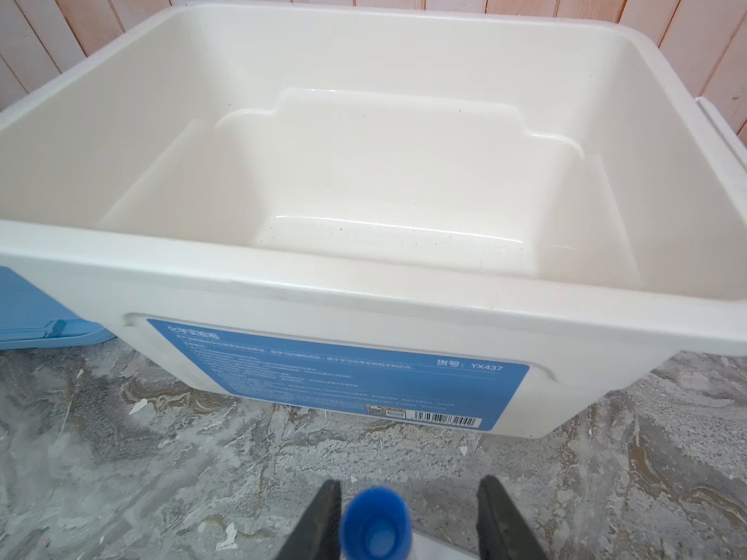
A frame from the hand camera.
The camera is separated from the blue cap by 8 cm.
